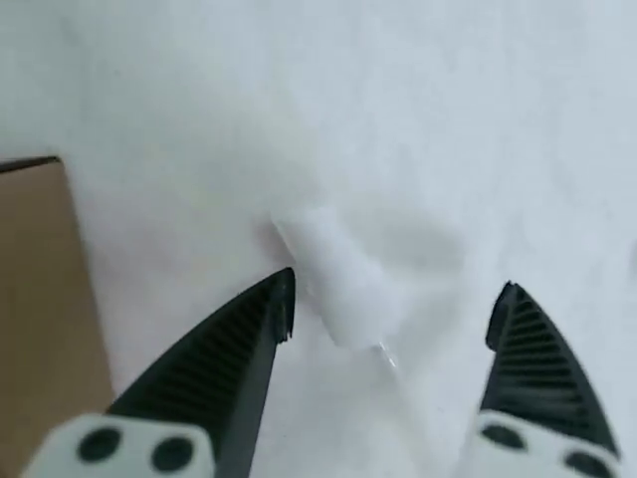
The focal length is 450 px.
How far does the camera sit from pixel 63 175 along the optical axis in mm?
134

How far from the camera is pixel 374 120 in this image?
13.5 centimetres

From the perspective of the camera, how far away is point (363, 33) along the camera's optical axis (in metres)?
0.128

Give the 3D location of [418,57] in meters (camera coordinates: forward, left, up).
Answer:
(0.131, -0.027, 0.053)

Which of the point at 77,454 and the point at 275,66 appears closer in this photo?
the point at 77,454

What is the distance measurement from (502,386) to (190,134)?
0.350 feet

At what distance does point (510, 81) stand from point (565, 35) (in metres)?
0.020

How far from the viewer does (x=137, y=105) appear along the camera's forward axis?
132mm

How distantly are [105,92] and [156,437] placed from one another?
0.101 meters

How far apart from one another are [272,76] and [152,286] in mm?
77

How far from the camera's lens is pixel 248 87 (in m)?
0.131

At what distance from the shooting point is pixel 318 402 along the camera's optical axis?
0.165 meters

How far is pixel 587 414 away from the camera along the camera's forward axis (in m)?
0.083

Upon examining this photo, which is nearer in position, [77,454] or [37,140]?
[77,454]

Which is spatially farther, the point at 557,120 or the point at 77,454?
the point at 557,120

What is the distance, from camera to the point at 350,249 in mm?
144

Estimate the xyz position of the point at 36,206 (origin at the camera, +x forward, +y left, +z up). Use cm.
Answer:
(11.9, 7.7, 0.9)

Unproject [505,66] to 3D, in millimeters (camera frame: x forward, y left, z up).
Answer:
(132, -52, 51)

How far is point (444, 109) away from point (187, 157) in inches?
3.10

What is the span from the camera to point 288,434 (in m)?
0.167
